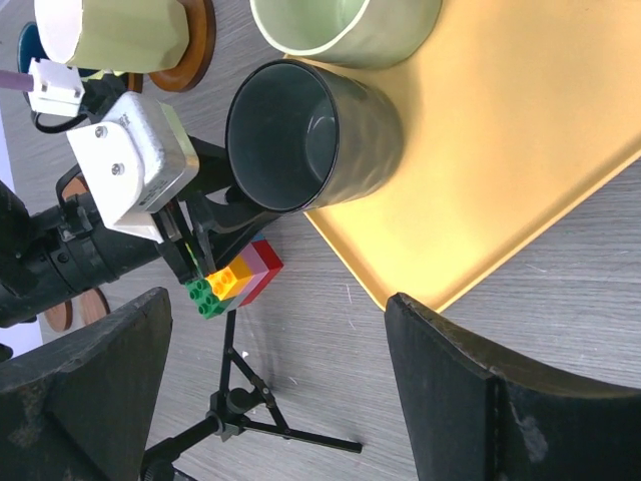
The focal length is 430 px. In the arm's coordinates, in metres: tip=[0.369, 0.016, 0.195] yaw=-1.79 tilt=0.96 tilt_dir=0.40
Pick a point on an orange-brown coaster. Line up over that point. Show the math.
Orange-brown coaster: at (177, 79)
Going straight down, the gripper lands at: (454, 242)
Error right in the image ≈ -0.274 m
Error up in the image ≈ 0.142 m
Image right, in the arm's axes = (cos(yaw), sin(yaw)) = (cos(-1.79), sin(-1.79)) = (-0.217, -0.976)
Image up, in the arm's axes = (-sin(yaw), cos(yaw)) = (0.976, -0.217)
Move = error right × image right + error up × image up = -0.274 × (-0.217, -0.976) + 0.142 × (0.976, -0.217) = (0.198, 0.237) m
New position = tip + move = (0.369, 0.016) + (0.198, 0.237) = (0.567, 0.253) m
Distance to move = √(0.198² + 0.237²) = 0.309 m
Lined up already (within 0.02 m)? 0.309 ≥ 0.02, so no
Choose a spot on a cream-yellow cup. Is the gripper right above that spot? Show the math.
Cream-yellow cup: at (124, 35)
Going straight down, the gripper lands at: (454, 242)
Error right in the image ≈ -0.247 m
Error up in the image ≈ 0.160 m
Image right, in the arm's axes = (cos(yaw), sin(yaw)) = (cos(-1.79), sin(-1.79)) = (-0.217, -0.976)
Image up, in the arm's axes = (-sin(yaw), cos(yaw)) = (0.976, -0.217)
Move = error right × image right + error up × image up = -0.247 × (-0.217, -0.976) + 0.160 × (0.976, -0.217) = (0.210, 0.206) m
New position = tip + move = (0.369, 0.016) + (0.210, 0.206) = (0.579, 0.222) m
Distance to move = √(0.210² + 0.206²) = 0.294 m
Lined up (within 0.02 m)? 0.294 ≥ 0.02, so no
